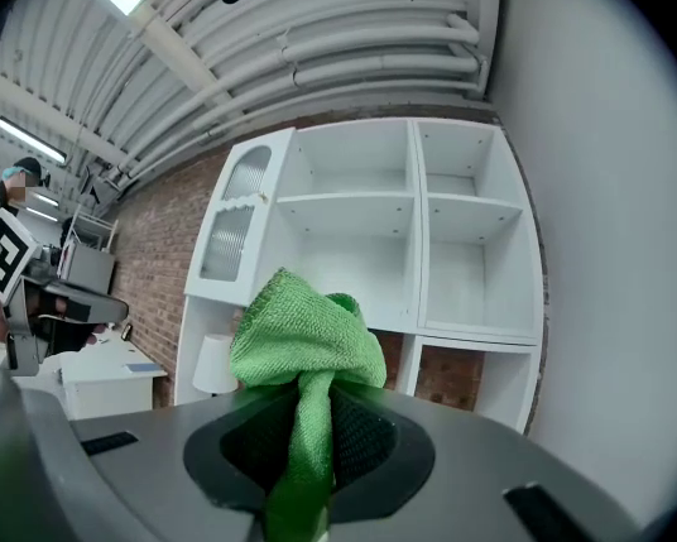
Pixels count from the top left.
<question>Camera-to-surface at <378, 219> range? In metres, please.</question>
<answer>Roughly 0.59 m</answer>
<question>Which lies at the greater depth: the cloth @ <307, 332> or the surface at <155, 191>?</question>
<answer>The surface at <155, 191></answer>
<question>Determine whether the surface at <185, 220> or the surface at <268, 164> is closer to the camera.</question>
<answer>The surface at <268, 164></answer>
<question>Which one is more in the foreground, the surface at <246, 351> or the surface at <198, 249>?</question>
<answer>The surface at <246, 351></answer>
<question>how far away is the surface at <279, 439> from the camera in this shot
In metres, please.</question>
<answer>Roughly 0.07 m</answer>
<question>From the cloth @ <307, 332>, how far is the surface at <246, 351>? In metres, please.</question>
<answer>Roughly 0.03 m</answer>
